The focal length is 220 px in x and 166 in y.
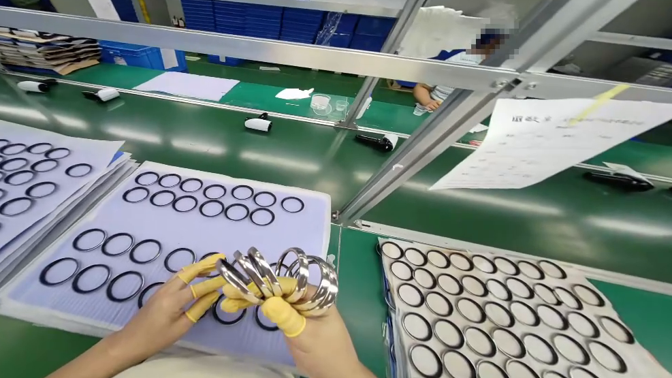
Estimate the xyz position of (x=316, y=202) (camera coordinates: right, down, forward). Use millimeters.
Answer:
(-50, 44, 540)

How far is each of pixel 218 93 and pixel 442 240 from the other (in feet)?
4.247

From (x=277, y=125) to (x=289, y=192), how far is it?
22.37 inches

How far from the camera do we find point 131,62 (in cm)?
104.5

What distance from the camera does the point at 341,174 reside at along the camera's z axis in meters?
1.384

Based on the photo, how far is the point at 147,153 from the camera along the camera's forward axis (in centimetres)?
123.8

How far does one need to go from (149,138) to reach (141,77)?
2.194ft

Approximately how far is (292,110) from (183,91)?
61.8 centimetres

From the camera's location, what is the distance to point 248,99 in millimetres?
1045

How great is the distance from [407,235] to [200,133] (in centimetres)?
141.9

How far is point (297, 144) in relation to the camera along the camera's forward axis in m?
1.108

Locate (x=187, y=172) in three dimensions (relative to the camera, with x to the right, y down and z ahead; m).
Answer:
(-0.385, -0.052, 0.483)

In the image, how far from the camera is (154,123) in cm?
118.0

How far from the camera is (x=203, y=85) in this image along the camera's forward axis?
98.6 cm

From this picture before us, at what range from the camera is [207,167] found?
4.372 feet

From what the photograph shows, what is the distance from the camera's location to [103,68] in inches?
37.48

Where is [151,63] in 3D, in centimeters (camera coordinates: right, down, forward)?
(-130.3, -121.2, 111.7)
